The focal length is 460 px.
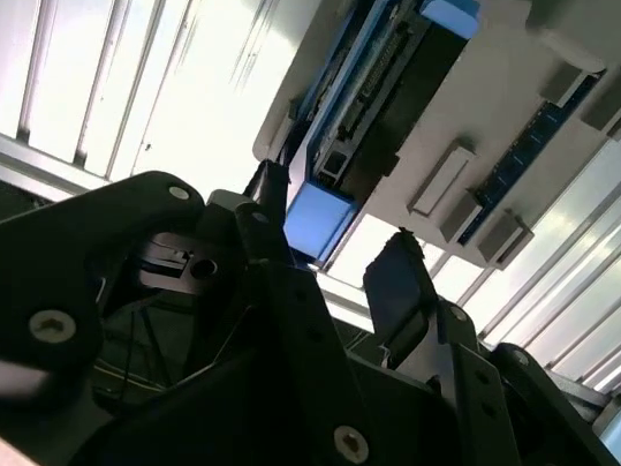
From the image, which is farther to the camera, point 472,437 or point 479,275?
point 479,275

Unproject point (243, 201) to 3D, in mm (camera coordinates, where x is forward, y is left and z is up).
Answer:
(124, 18, 8)

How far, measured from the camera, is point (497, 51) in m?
0.281

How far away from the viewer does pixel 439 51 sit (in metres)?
0.143

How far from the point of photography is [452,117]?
300mm

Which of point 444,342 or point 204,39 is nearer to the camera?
point 444,342

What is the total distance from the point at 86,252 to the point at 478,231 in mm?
311

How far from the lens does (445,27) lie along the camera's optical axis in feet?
0.439

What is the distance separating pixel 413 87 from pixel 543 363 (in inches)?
14.48

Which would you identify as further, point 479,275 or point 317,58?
point 479,275

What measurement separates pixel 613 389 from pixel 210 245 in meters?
0.480

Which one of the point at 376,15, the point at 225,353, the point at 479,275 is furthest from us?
the point at 479,275

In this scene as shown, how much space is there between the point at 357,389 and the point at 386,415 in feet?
0.043

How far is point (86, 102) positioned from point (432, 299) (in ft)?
0.907

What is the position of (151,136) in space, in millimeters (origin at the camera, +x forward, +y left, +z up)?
(317, 110, 66)

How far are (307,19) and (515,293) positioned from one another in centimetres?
27.0

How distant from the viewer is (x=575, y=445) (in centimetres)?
9.1

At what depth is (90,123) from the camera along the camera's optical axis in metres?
0.312

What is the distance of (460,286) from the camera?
378mm

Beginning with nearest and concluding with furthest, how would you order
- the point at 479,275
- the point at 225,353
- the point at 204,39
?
1. the point at 225,353
2. the point at 204,39
3. the point at 479,275

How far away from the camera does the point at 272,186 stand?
13.5 cm

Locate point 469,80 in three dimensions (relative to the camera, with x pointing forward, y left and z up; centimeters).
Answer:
(28.9, -9.9, 9.5)

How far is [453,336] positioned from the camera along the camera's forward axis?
10.7cm
